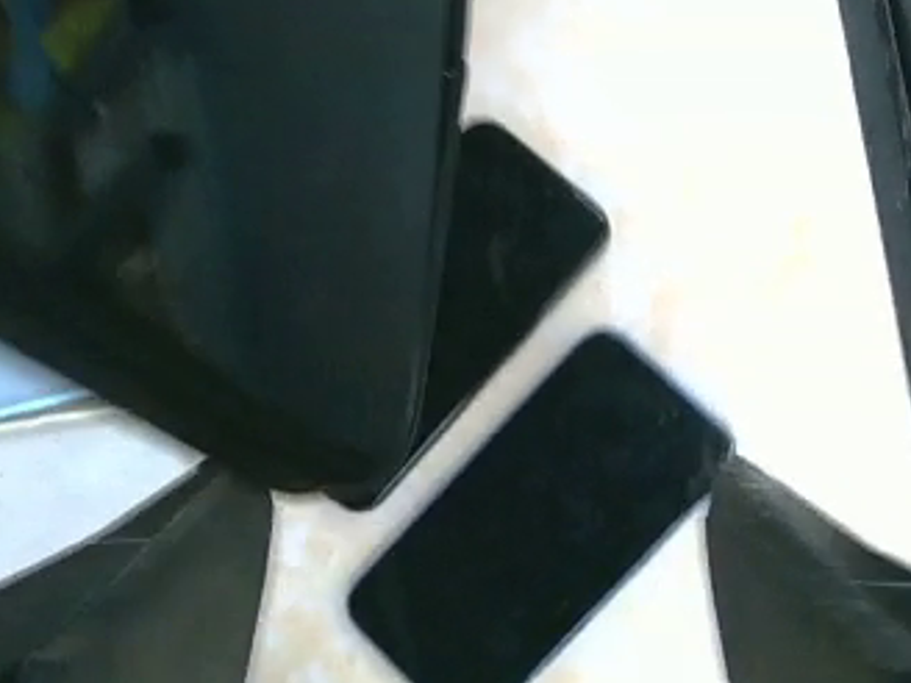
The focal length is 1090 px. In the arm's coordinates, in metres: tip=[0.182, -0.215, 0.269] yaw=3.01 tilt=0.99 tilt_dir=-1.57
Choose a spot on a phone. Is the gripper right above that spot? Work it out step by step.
Phone: at (606, 456)
Where the gripper would land: (625, 474)
Offset right in the image ≈ -0.007 m
Offset up in the image ≈ 0.006 m
Image right, in the arm's axes = (cos(yaw), sin(yaw)) = (cos(3.01), sin(3.01)) = (-0.991, 0.131)
Image up, in the arm's axes = (-sin(yaw), cos(yaw)) = (-0.131, -0.991)
Move = offset right × image right + offset up × image up = -0.007 × (-0.991, 0.131) + 0.006 × (-0.131, -0.991) = (0.006, -0.007) m
Goal = tip + move = (0.182, -0.215) + (0.006, -0.007) = (0.188, -0.222) m
Distance to move = √(0.006² + (-0.007)²) = 0.009 m
Lined up (within 0.02 m)? 0.009 < 0.02, so yes
